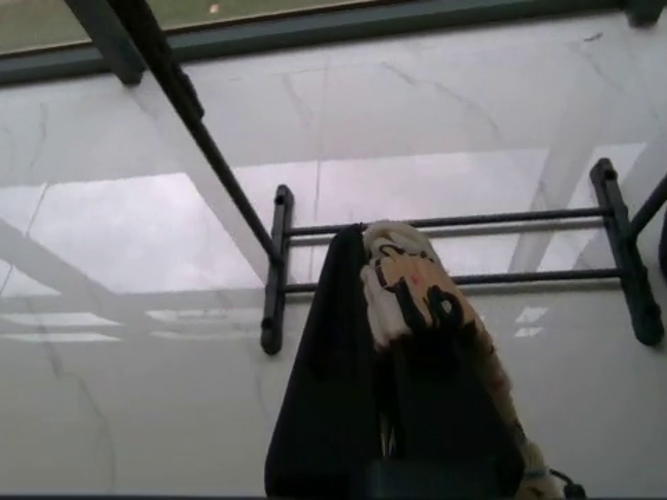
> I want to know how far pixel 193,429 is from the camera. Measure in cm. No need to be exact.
Approx. 83 centimetres
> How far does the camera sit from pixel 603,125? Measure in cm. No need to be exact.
Approx. 104 centimetres
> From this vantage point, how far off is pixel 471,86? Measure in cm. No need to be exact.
Approx. 115 centimetres
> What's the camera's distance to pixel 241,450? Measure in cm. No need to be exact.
Approx. 80 centimetres
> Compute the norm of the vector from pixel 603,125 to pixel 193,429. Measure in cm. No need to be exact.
Approx. 109 centimetres
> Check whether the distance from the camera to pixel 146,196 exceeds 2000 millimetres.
Nope
